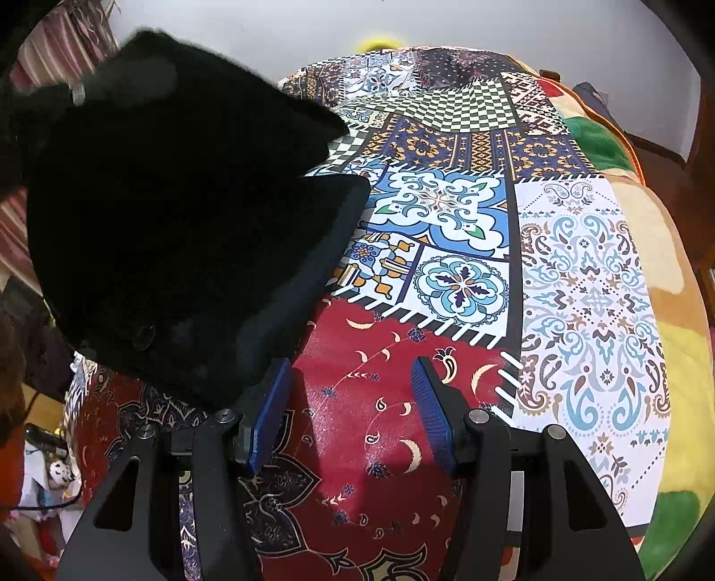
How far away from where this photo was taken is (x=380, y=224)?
210mm

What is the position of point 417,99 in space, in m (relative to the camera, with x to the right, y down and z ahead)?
(0.125, -0.360, 0.401)

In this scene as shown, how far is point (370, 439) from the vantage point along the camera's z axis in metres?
0.107

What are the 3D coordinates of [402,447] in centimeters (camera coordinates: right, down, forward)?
(2.2, 6.3, 10.3)

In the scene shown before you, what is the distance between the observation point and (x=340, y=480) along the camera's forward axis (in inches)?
3.81

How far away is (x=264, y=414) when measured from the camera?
0.080 metres

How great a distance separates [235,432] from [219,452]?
0.011m

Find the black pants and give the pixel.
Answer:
(178, 232)

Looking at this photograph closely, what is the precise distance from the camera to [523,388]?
0.112 m

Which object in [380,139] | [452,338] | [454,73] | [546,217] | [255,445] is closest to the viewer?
[255,445]

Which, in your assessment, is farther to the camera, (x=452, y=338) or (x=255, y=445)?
(x=452, y=338)

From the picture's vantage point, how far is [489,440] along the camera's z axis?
0.207ft

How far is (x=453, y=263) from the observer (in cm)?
17.8

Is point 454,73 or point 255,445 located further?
point 454,73

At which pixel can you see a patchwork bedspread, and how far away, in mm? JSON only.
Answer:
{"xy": [447, 214], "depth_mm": 219}

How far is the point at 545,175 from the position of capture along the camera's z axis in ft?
0.649

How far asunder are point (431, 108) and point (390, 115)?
0.373ft

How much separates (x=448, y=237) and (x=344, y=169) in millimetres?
149

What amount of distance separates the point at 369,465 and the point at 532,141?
1.233 ft
